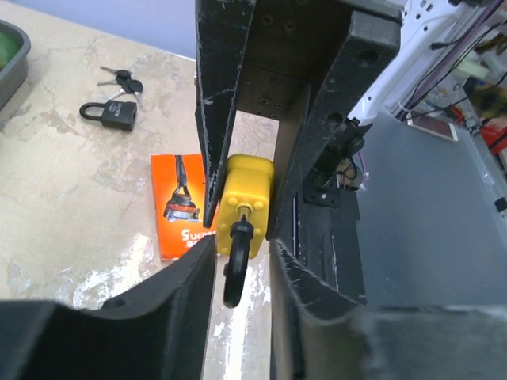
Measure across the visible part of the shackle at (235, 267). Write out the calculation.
True size ≈ 4.0 cm
Edges: (229, 307), (244, 215)
Apparent size = √((244 − 229)² + (307 − 215)²) = 93 px
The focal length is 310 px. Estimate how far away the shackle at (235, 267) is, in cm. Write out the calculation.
Depth = focal length × true size ÷ apparent size = 310 × 4.0 ÷ 93 = 13.3 cm
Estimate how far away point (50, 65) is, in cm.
56.9
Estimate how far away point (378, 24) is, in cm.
11.5
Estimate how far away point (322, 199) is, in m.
0.567
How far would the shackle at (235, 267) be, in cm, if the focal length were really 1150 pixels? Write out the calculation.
Depth = focal length × true size ÷ apparent size = 1150 × 4.0 ÷ 93 = 49.5 cm
